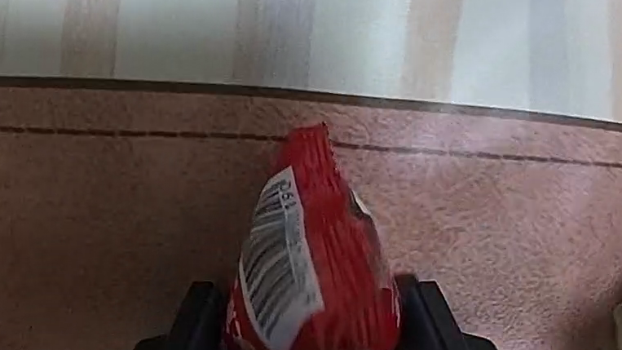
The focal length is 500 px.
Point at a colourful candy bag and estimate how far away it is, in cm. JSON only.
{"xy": [314, 299], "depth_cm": 8.5}
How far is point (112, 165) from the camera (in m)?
0.113
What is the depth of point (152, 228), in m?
0.115
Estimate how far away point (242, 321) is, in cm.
9.0
